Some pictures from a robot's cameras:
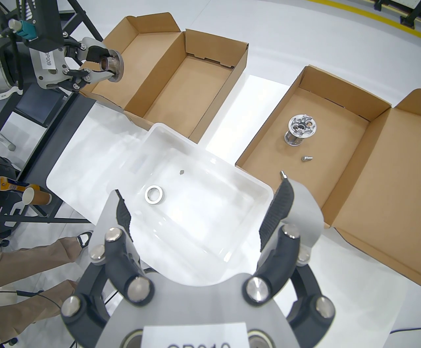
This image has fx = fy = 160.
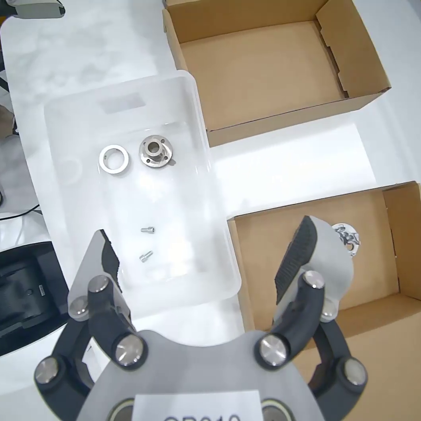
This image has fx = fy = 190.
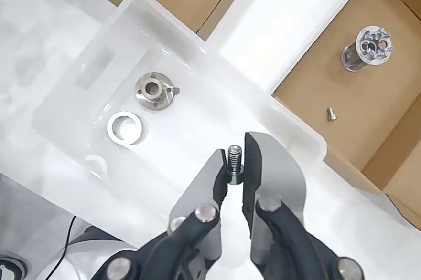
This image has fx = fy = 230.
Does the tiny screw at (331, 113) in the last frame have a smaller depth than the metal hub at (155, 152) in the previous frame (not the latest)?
no
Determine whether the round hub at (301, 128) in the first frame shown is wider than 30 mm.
yes
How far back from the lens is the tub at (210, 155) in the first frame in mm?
~333 mm
